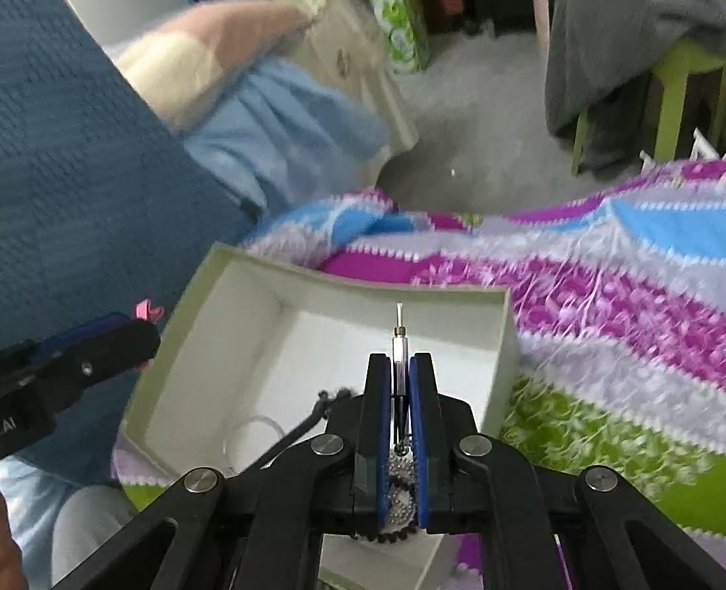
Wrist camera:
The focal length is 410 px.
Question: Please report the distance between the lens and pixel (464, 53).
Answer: 1.283 m, roughly.

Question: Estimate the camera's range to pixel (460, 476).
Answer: It's about 0.075 m away.

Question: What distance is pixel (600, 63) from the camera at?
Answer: It's 0.502 m away.

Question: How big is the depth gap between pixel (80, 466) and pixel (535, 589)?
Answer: Just about 0.246 m.

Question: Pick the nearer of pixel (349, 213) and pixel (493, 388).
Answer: Pixel (493, 388) is the nearer one.

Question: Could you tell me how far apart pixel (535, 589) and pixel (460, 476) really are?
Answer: About 0.035 m, straight-line.

